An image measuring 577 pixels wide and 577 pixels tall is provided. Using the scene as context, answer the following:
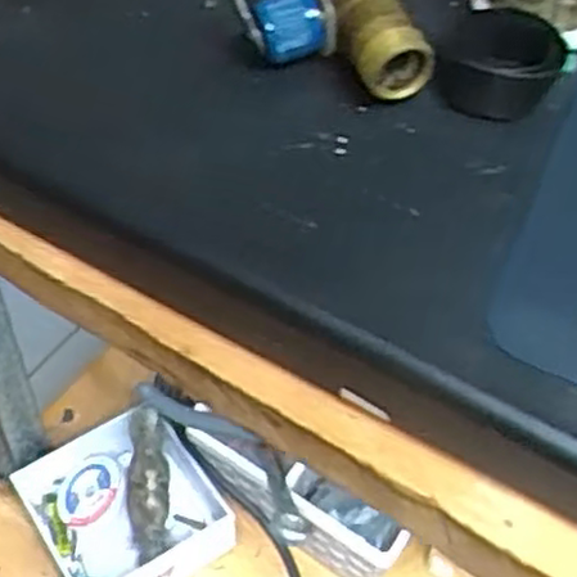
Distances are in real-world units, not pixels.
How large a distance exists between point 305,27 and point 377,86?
23 millimetres

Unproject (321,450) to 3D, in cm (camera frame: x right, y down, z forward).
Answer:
(0.7, 3.4, 19.3)

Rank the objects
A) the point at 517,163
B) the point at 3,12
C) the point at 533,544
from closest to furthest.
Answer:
the point at 533,544
the point at 517,163
the point at 3,12

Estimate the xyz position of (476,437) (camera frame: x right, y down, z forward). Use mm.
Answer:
(36, 29, 174)

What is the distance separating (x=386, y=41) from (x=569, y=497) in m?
0.104

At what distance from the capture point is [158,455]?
0.565 m

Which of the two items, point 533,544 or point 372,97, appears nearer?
point 533,544

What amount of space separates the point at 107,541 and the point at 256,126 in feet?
1.404

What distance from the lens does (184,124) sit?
0.693 ft

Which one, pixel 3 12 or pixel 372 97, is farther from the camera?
pixel 3 12

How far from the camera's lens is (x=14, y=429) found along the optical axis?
0.558 meters

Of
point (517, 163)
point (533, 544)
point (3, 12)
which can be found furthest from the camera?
point (3, 12)

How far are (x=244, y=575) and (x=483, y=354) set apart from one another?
43.6 centimetres

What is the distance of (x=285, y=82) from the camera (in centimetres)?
21.9

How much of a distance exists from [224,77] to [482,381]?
0.099m

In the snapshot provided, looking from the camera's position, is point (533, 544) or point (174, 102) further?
point (174, 102)

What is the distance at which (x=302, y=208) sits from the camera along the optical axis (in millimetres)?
196

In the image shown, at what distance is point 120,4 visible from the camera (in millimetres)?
241

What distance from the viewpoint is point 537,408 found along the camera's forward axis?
0.167 meters

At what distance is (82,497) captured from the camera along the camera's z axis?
575 mm

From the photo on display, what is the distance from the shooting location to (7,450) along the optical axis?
564mm

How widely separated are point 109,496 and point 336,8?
0.431 metres

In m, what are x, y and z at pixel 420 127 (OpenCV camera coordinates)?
(0.030, -0.037, 0.209)
